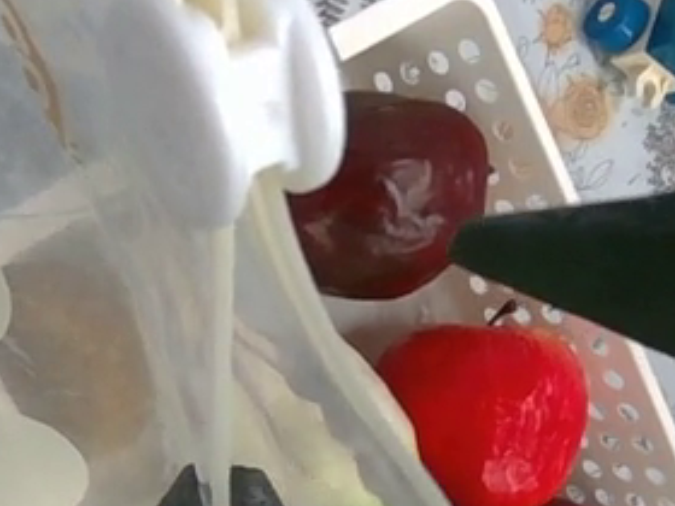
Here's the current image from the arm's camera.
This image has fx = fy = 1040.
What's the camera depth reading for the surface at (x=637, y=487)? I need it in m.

0.418 metres

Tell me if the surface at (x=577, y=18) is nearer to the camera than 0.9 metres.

Yep

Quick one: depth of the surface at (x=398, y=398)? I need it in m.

0.371 metres

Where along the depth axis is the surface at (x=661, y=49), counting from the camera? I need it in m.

0.474 metres

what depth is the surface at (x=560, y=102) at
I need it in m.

0.489 metres

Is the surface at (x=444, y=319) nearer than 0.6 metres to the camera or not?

Yep

